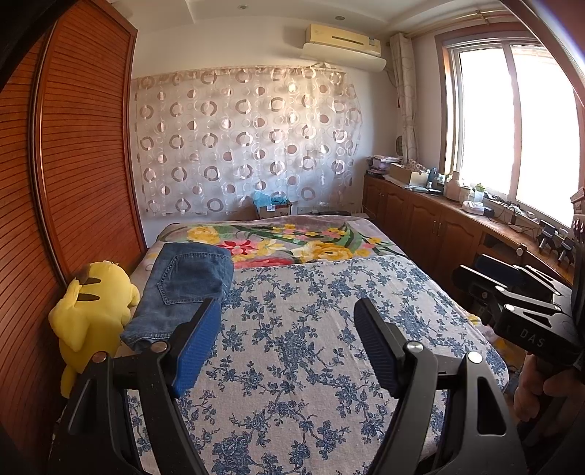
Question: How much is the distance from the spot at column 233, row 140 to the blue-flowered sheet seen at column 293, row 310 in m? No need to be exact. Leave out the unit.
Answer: 1.9

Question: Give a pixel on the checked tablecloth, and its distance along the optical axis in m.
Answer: not in view

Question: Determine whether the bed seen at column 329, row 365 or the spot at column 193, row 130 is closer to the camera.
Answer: bed seen at column 329, row 365

